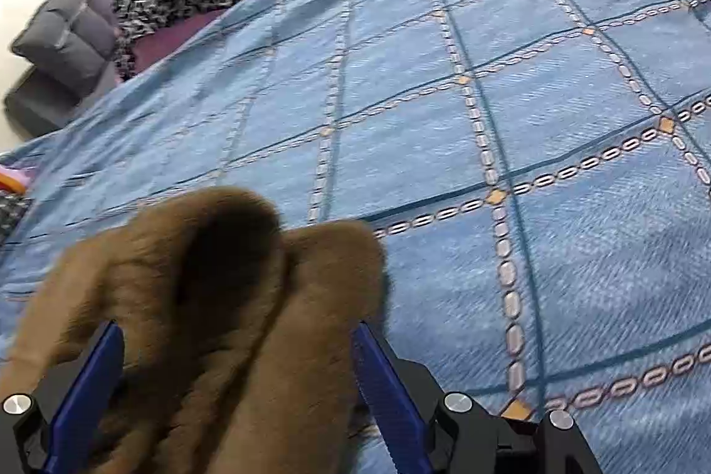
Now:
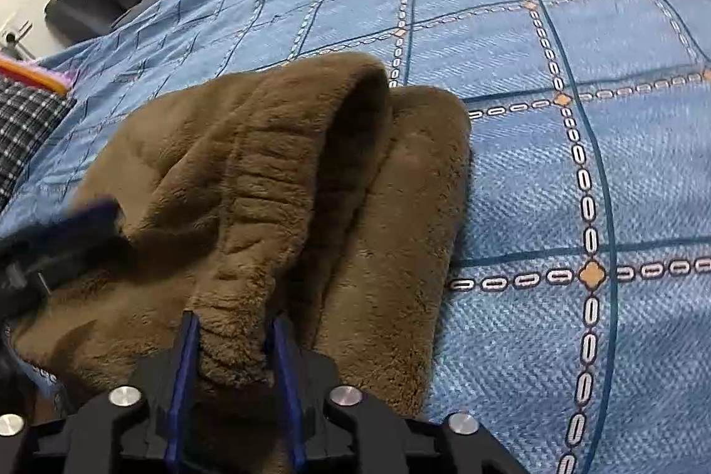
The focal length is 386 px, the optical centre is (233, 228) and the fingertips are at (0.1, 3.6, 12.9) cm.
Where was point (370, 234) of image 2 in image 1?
[255, 405]
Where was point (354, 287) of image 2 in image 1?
[237, 459]
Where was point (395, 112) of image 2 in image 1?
[288, 258]
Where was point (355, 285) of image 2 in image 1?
[238, 458]
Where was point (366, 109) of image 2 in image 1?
[249, 258]
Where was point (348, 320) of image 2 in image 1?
out of view
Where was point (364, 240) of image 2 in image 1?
[248, 411]
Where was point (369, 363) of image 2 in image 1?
out of view
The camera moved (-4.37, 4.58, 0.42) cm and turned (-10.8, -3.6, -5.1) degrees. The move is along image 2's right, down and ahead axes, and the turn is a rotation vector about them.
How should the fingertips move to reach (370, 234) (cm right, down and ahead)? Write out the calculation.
Same point in image 1: (255, 405)
Lens distortion: small
Corrected for the turn = (255, 405) rotated by (10.8, 3.6, 5.1) degrees = (265, 326)
Parallax in x = 265 − 370 = -105 px
Pixels from centre = 265 − 233 = 32 px
Depth = (focal length × move right − pixels from centre × move ahead) ÷ parallax = (386 × (-4.37) − 32 × 0.42) ÷ (-105) = (-1686.82 − 13.44) ÷ (-105) = -1700.26 ÷ (-105) = 16.2 cm
Right of the camera ≈ 6.0 cm
Down from the camera ≈ 0.3 cm
From the fingertips = (right, down, depth) − fingertips = (6.0, 0.3, 16.2) − (0.1, 3.6, 12.9) = (5.9, -3.3, 3.3) cm
Would closing now pinch that exact spot? no
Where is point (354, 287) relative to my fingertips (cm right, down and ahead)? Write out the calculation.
Same point in image 1: (237, 459)
Lens distortion: large, but it has little effect on this depth
Corrected for the turn = (237, 459) rotated by (10.8, 3.6, 5.1) degrees = (244, 370)
Parallax in x = 244 − 354 = -110 px
Pixels from centre = 244 − 233 = 11 px
Depth = (focal length × move right − pixels from centre × move ahead) ÷ parallax = (386 × (-4.37) − 11 × 0.42) ÷ (-110) = (-1686.82 − 4.62) ÷ (-110) = -1691.44 ÷ (-110) = 15.4 cm
Right of the camera ≈ 5.1 cm
Down from the camera ≈ 2.5 cm
From the fingertips = (right, down, depth) − fingertips = (5.1, 2.5, 15.4) − (0.1, 3.6, 12.9) = (5.0, -1.1, 2.5) cm
Would closing now pinch that exact spot? no
